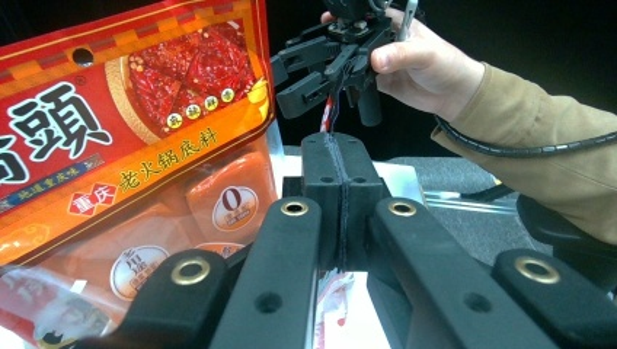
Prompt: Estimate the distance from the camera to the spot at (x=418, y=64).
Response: 277 mm.

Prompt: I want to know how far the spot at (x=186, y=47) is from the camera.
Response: 155 mm.

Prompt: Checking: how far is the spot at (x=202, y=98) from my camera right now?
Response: 172 mm.

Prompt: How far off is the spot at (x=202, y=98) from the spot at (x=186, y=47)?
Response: 27 mm.

